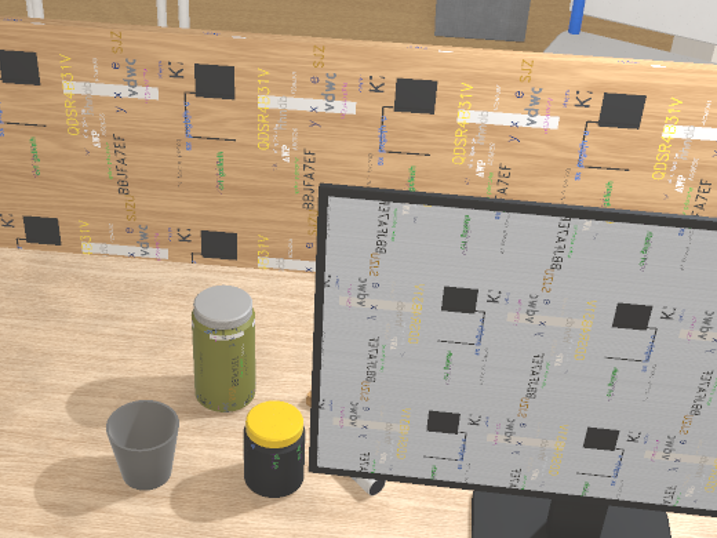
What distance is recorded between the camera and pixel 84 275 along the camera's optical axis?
1612 mm

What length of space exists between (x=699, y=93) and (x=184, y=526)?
93.7 centimetres

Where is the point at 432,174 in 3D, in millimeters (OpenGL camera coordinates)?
(112, 144, -1733)

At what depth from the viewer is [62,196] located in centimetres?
180.5

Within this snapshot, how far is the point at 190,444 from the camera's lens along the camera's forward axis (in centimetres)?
135.5

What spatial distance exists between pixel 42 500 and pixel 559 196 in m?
0.894

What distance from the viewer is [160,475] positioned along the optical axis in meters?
1.283

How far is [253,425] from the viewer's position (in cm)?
125.2

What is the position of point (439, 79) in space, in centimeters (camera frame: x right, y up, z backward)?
(11.6, 27.2, -163.8)

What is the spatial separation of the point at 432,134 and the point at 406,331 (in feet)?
2.165

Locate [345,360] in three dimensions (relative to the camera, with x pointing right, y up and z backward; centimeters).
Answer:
(-1.3, -9.0, -111.8)

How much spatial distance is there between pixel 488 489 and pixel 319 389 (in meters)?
0.218

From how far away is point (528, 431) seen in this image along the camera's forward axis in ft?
3.777

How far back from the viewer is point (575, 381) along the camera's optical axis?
1107 millimetres

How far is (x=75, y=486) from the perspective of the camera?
1292 millimetres

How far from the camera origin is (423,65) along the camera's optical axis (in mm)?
1627
